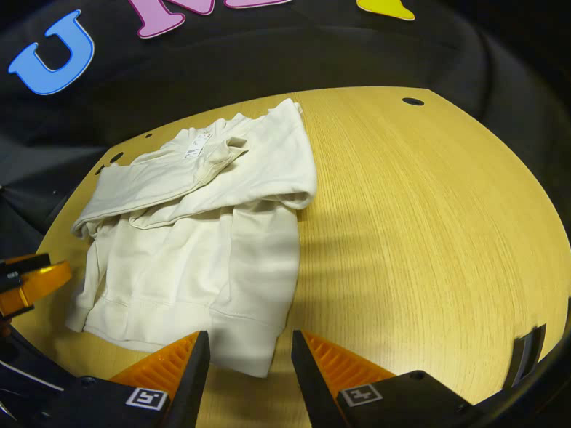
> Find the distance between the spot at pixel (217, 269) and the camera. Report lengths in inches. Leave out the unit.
9.1
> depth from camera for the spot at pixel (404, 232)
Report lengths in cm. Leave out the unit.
22.7
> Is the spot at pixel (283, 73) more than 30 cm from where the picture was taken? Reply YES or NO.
YES.
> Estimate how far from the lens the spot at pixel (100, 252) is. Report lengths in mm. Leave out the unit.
253
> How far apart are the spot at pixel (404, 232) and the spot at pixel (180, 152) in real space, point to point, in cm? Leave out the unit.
46.3
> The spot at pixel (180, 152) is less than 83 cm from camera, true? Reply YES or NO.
YES.
